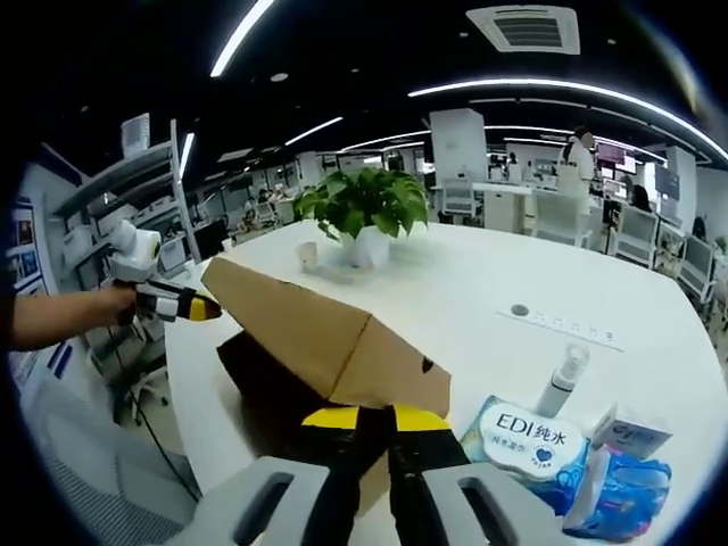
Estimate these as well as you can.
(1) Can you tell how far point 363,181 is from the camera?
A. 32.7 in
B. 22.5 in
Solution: B
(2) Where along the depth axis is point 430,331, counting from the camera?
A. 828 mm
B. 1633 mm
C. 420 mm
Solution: C
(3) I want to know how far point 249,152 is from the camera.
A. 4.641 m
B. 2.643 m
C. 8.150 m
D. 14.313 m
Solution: A
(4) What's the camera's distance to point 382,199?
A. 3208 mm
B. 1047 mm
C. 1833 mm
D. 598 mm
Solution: D
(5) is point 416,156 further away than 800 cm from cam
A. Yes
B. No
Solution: B
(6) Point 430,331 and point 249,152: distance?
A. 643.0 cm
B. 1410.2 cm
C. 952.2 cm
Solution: A
